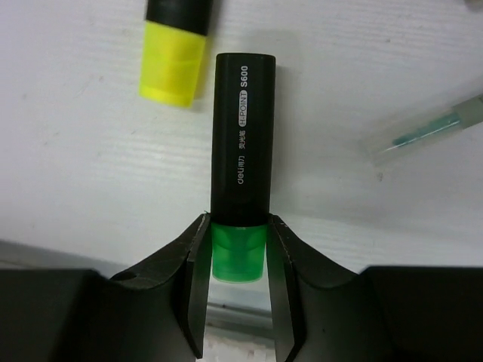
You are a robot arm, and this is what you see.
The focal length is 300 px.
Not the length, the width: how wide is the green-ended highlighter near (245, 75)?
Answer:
around 25 mm
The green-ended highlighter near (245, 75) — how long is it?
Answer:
around 101 mm
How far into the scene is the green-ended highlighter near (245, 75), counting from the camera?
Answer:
around 116 mm
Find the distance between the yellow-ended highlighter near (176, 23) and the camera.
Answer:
around 118 mm
